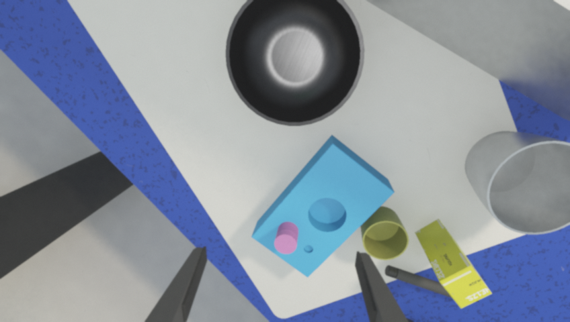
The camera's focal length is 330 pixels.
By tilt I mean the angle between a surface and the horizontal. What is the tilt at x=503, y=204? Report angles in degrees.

81

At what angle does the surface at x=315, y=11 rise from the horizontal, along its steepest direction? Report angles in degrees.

42

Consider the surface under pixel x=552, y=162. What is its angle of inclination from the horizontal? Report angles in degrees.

81

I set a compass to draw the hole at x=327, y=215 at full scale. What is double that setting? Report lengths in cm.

3.5

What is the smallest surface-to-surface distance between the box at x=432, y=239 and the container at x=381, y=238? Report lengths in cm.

1.5

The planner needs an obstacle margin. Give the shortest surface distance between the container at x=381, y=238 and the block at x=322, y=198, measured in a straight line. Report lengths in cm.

0.6

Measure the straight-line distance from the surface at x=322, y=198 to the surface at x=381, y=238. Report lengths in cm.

8.6

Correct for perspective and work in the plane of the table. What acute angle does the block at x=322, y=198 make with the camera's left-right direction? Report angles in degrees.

53

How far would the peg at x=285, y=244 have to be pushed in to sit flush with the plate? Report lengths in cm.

2.2

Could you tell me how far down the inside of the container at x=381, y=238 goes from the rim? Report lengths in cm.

2.9

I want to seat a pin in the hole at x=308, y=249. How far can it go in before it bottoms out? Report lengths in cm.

0.3

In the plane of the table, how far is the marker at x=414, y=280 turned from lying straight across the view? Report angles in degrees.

18

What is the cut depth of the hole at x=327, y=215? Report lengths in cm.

1.6

